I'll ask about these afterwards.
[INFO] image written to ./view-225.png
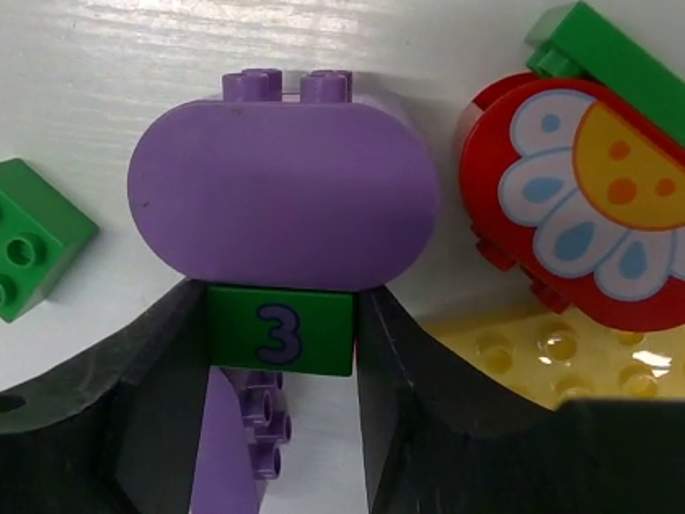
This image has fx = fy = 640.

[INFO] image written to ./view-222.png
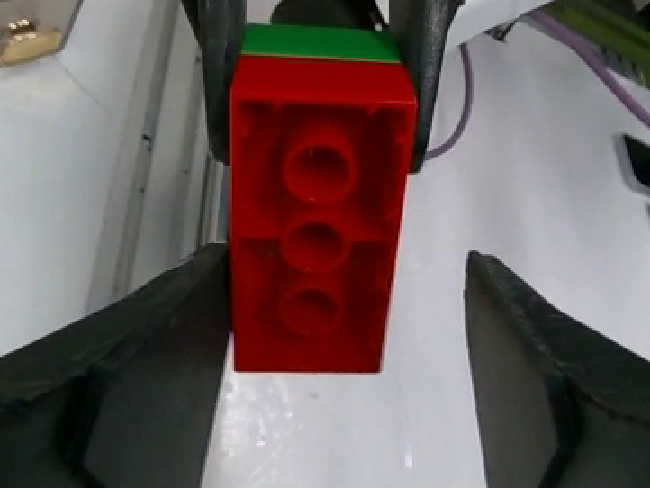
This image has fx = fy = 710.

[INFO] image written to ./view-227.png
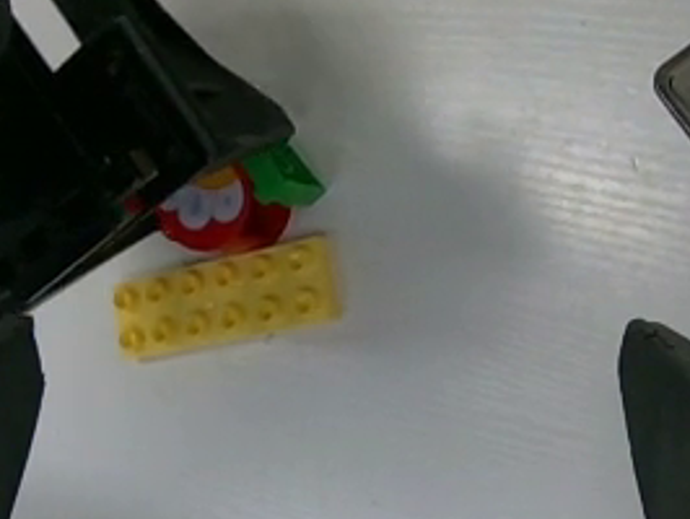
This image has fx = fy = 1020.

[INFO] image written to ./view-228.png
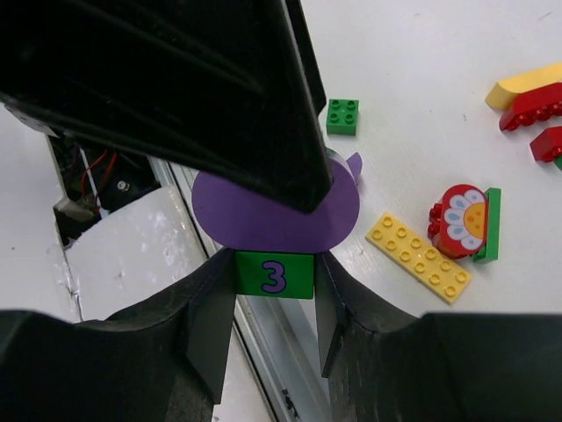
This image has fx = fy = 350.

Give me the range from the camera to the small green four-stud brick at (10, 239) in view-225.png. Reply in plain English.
Somewhere near 16.2 centimetres.
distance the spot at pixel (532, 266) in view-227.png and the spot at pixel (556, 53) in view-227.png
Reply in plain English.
They're about 7.4 centimetres apart.
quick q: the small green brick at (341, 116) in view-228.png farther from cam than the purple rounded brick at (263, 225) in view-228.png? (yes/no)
yes
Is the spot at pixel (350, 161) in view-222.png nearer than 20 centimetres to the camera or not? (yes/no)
yes
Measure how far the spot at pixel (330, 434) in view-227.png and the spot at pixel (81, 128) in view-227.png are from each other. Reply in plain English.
15.5 centimetres
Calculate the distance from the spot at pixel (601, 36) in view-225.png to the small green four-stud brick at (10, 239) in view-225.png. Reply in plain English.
They're about 14.7 centimetres apart.
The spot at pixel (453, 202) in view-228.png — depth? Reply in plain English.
I'd estimate 30.3 centimetres.
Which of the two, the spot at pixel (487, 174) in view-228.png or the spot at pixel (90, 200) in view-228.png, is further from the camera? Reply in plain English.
The spot at pixel (90, 200) in view-228.png is farther.
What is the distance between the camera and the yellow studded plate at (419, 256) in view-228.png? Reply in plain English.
It's about 31.6 centimetres away.
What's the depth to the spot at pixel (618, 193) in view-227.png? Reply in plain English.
Close to 33.6 centimetres.
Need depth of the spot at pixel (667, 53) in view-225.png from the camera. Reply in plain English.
Roughly 15.2 centimetres.
